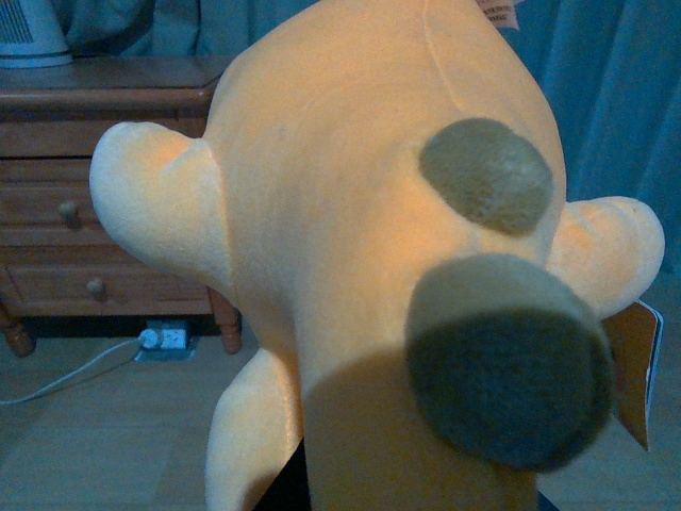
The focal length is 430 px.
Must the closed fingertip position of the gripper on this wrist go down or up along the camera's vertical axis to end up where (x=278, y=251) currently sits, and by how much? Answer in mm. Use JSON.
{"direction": "up", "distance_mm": 24}

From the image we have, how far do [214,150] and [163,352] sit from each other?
2.804ft

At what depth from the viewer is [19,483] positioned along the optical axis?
64.1 centimetres

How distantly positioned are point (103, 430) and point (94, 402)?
0.07 meters

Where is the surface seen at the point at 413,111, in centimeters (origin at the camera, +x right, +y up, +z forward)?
(1.3, 2.6, 7.5)

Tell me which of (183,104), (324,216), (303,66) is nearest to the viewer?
(324,216)

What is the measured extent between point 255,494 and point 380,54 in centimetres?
11.0

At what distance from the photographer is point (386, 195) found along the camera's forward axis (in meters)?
0.06

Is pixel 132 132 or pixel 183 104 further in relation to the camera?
pixel 183 104

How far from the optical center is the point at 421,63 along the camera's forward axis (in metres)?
0.09

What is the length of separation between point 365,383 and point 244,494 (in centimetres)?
7.3

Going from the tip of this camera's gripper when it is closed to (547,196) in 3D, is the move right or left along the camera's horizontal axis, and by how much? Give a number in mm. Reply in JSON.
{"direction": "right", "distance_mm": 20}

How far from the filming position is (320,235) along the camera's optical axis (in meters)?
0.07

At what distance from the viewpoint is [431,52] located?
94 mm

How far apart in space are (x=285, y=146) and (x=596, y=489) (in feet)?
2.50

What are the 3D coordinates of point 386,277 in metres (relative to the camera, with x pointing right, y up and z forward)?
(0.006, -0.002, 0.057)

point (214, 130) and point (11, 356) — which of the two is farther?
point (11, 356)

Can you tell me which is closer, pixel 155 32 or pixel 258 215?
pixel 258 215

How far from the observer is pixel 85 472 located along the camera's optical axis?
0.66 meters

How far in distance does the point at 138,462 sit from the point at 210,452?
67.4 centimetres

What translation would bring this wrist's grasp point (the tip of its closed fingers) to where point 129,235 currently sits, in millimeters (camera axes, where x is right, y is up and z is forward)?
(-63, 29, 10)

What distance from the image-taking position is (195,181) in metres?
0.10

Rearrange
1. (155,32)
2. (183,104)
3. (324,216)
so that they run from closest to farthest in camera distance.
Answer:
(324,216) < (183,104) < (155,32)

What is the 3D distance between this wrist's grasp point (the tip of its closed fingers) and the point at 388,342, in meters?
0.05

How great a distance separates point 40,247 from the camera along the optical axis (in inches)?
28.91

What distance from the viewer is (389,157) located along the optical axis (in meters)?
0.07

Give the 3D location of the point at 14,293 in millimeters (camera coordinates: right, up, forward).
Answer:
(-617, -63, 793)
